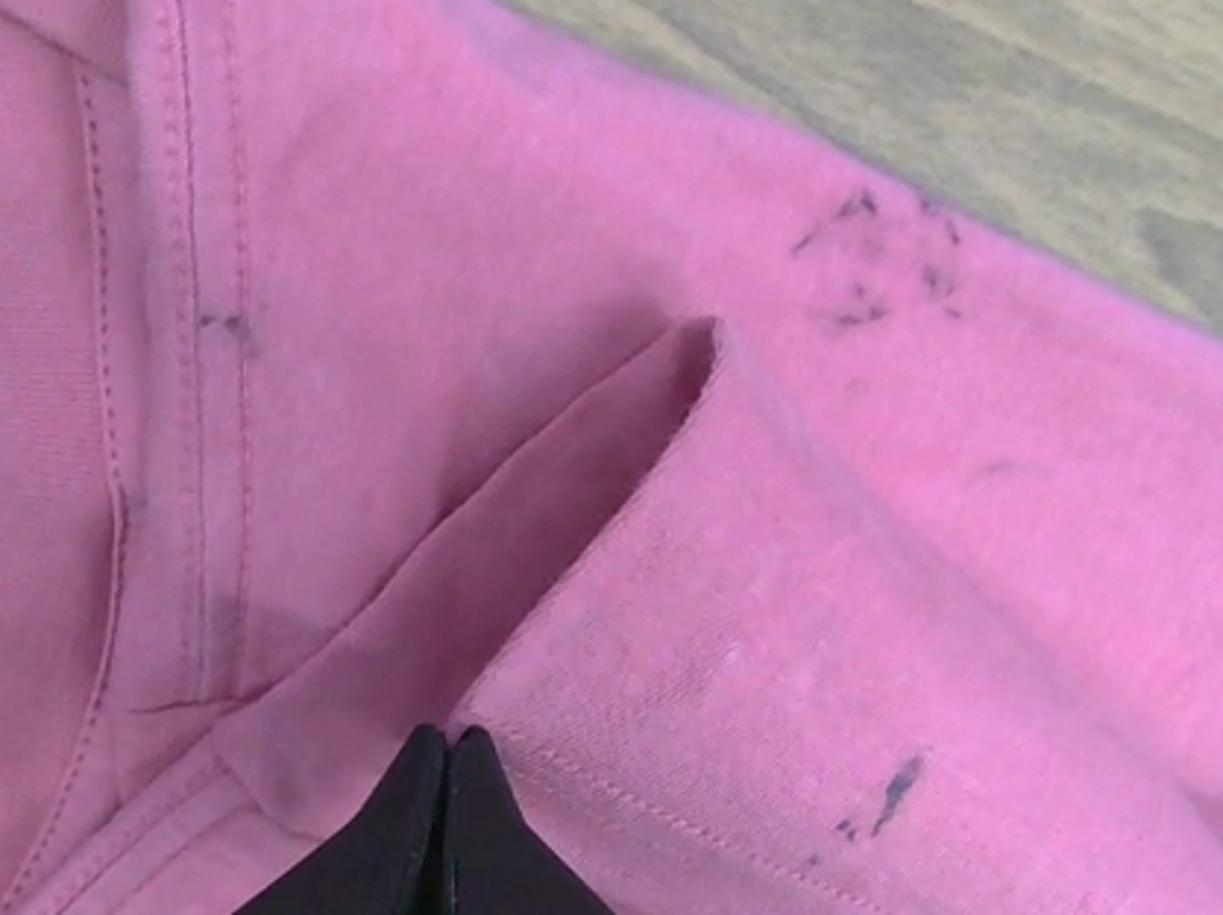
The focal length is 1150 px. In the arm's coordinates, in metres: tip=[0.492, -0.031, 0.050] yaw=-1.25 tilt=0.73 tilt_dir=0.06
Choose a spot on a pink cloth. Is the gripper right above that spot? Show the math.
Pink cloth: pixel (931, 605)
Going straight down, the gripper lands at: (428, 702)
Gap right in the image ≈ 0.082 m
Gap up in the image ≈ 0.010 m
Image right, in the arm's axes = (cos(yaw), sin(yaw)) = (cos(-1.25), sin(-1.25)) = (0.315, -0.949)
Image up, in the arm's axes = (-sin(yaw), cos(yaw)) = (0.949, 0.315)
Move = gap right × image right + gap up × image up = 0.082 × (0.315, -0.949) + 0.010 × (0.949, 0.315) = (0.035, -0.075) m
Target = tip + move = (0.492, -0.031) + (0.035, -0.075) = (0.527, -0.106) m
Distance to move = √(0.035² + (-0.075)²) = 0.083 m
Lined up (within 0.02 m)? 0.083 ≥ 0.02, so no
